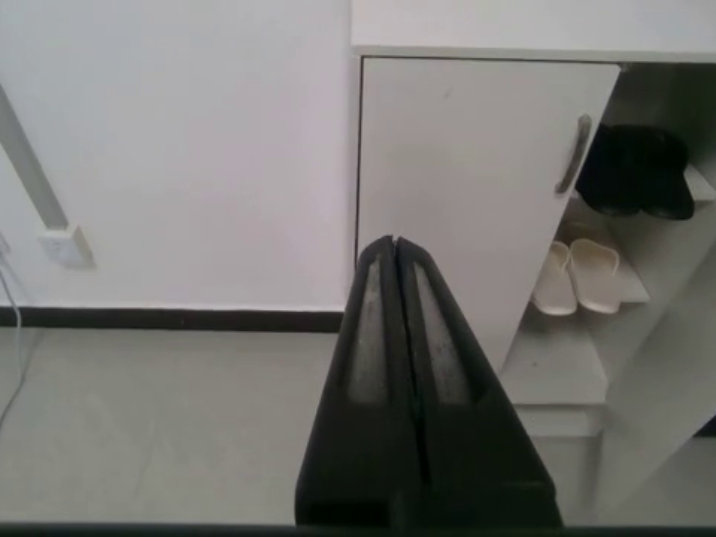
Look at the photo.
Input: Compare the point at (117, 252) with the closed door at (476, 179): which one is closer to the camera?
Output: The closed door at (476, 179).
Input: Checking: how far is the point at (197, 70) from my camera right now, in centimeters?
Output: 81.4 centimeters.
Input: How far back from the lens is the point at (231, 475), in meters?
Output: 1.011 meters.
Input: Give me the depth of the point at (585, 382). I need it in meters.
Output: 1.026 meters.
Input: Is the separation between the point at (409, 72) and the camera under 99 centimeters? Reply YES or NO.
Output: YES.
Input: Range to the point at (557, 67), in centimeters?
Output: 50.8 centimeters.
